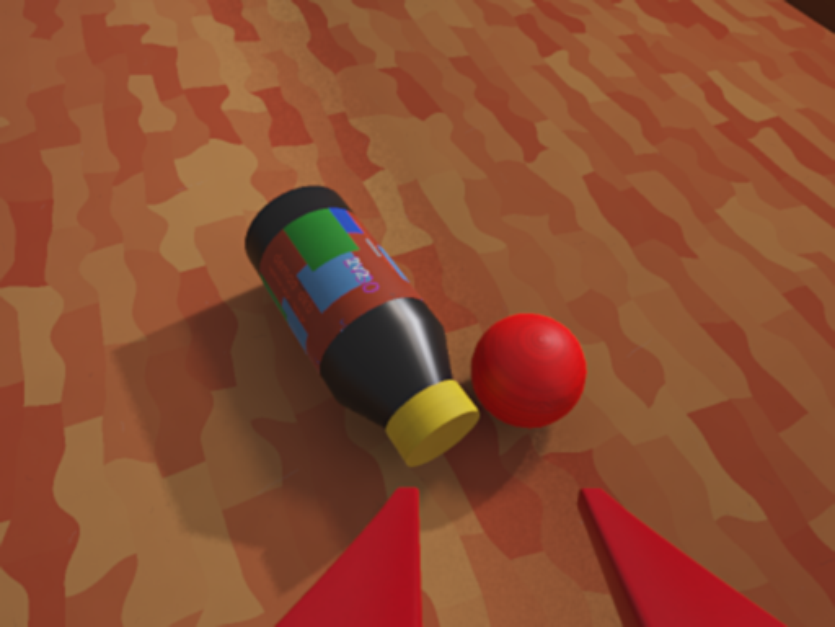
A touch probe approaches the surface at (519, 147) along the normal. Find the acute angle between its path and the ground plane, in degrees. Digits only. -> 90
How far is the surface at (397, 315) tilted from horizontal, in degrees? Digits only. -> 9
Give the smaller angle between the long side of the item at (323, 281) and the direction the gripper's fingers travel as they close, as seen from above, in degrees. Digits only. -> 57
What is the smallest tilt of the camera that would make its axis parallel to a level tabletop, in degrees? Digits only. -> 54
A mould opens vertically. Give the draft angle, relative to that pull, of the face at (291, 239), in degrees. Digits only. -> 61
